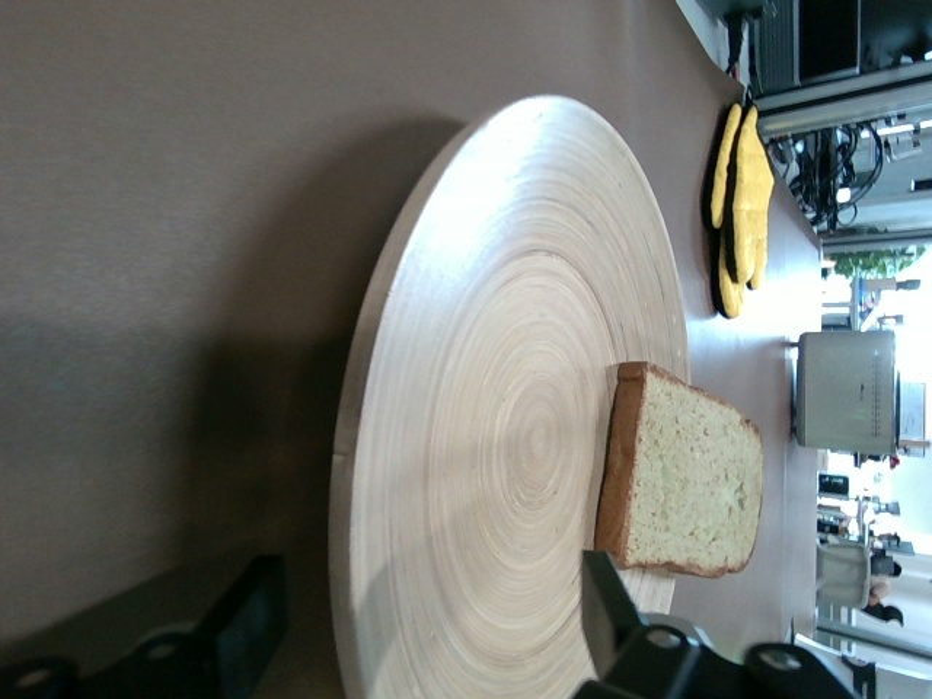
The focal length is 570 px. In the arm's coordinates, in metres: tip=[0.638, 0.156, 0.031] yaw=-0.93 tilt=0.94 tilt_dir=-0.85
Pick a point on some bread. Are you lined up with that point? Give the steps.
Bread: at (685, 462)
Going straight down, the gripper lands at: (398, 558)
Offset right in the image ≈ 0.224 m
Offset up in the image ≈ -0.010 m (as if seen from straight overhead; perspective puts the point's pixel above the landing spot)
Image right, in the arm's axes = (cos(yaw), sin(yaw)) = (cos(-0.93), sin(-0.93)) = (0.598, -0.802)
Image up, in the arm's axes = (-sin(yaw), cos(yaw)) = (0.802, 0.598)
Move = offset right * image right + offset up * image up = 0.224 * (0.598, -0.802) + (-0.010) * (0.802, 0.598) = (0.126, -0.186) m
New position = tip + move = (0.638, 0.156) + (0.126, -0.186) = (0.764, -0.030) m
Distance to move = sqrt(0.126^2 + (-0.186)^2) = 0.225 m
Lined up (within 0.02 m)? 0.225 >= 0.02, so no
